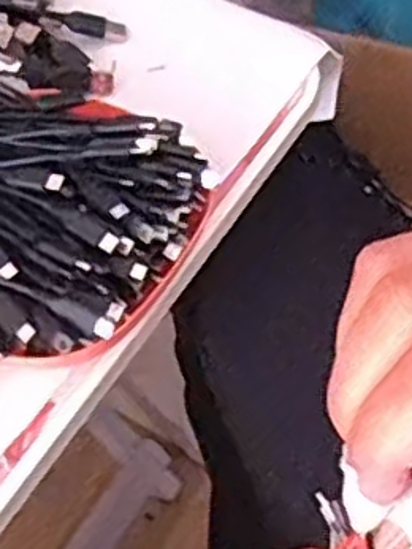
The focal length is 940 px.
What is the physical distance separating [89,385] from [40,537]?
523 mm

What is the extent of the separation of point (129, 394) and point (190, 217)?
0.490 m

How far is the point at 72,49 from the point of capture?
1.694ft

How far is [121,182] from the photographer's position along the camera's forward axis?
40.2 centimetres

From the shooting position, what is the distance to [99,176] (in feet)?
1.319

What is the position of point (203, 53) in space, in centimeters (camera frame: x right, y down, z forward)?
(-0.2, -12.6, 52.9)

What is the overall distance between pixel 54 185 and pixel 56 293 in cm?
4.9

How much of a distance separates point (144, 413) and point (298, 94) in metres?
0.460

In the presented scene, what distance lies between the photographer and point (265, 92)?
0.515 meters

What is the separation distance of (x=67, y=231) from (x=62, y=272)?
0.059 ft

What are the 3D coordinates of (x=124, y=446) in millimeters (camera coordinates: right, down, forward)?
(-73, 156, 892)

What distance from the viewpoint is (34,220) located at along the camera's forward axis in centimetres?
39.6

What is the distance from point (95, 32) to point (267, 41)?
9.7 centimetres

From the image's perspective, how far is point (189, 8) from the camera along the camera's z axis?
21.71 inches

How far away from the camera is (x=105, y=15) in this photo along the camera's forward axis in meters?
0.548

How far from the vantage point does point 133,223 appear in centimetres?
39.6

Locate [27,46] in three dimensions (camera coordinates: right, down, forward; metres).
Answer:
(-0.097, -0.124, 0.514)

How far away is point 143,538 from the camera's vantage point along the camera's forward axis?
2.930ft
